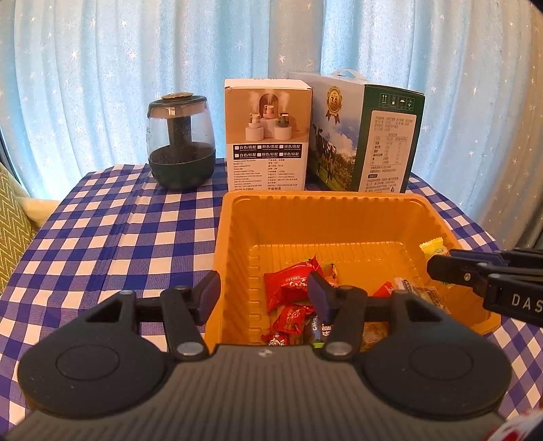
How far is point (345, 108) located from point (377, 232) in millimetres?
181

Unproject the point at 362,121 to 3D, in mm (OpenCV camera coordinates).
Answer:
(128, -123, 300)

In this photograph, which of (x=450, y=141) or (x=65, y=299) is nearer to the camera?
(x=65, y=299)

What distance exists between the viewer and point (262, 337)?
0.680 feet

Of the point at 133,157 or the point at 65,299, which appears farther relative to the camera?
the point at 133,157

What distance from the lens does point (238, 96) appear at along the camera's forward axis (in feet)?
1.106

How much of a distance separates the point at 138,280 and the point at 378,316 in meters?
0.263

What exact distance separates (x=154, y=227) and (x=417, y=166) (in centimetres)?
76.0

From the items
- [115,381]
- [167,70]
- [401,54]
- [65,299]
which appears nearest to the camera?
[115,381]

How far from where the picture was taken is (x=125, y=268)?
274 mm

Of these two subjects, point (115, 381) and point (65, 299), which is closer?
point (115, 381)

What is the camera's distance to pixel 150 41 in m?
0.509

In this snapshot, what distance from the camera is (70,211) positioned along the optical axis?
1.211ft

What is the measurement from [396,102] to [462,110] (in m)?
0.522

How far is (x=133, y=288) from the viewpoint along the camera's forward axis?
25.0 centimetres

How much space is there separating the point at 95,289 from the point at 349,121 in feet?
1.293

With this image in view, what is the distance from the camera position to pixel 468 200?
27.91 inches

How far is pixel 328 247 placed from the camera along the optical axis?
0.315 m

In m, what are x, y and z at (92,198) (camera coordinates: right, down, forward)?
(-0.336, -0.032, 0.410)

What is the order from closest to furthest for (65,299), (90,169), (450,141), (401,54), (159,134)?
(65,299)
(159,134)
(401,54)
(450,141)
(90,169)

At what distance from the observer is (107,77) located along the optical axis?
570 millimetres

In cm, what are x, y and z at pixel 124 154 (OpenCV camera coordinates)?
(-46.1, -19.9, 72.8)

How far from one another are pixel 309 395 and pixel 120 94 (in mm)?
820
